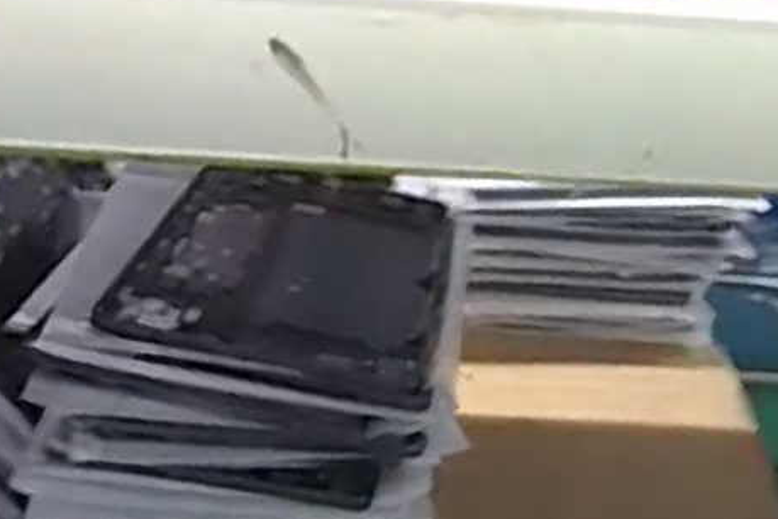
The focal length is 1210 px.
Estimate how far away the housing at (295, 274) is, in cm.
72.6
